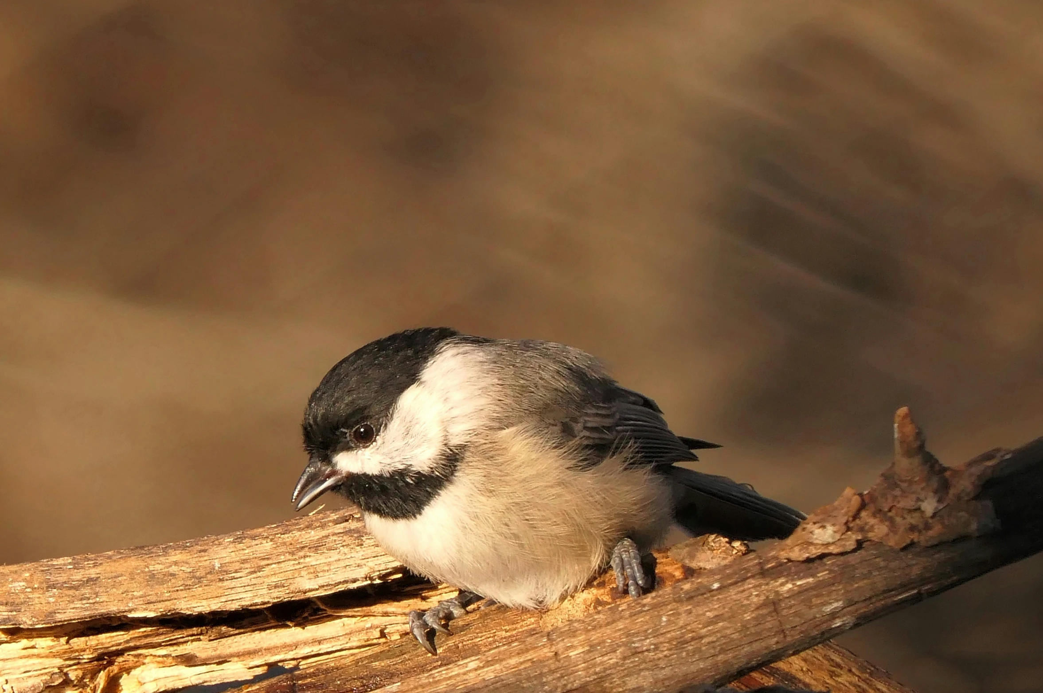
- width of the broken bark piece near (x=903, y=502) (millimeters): 26
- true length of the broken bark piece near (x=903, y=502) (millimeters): 48
